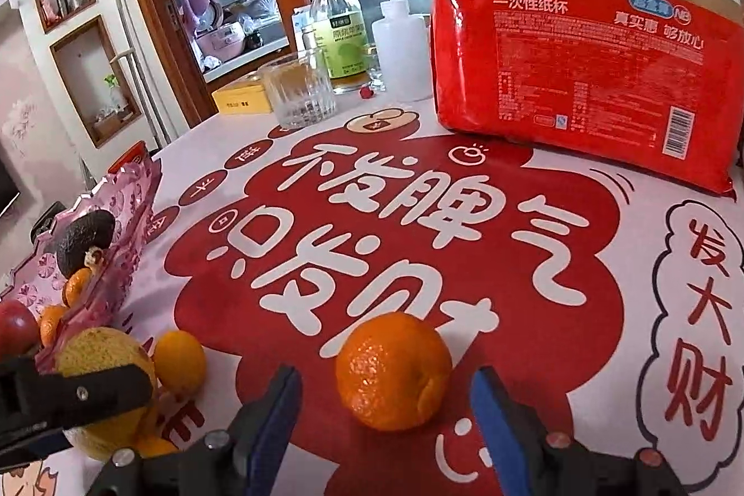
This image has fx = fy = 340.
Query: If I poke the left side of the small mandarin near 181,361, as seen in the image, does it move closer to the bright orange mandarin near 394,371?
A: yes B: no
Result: A
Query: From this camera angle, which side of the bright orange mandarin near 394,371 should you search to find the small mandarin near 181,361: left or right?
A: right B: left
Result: B
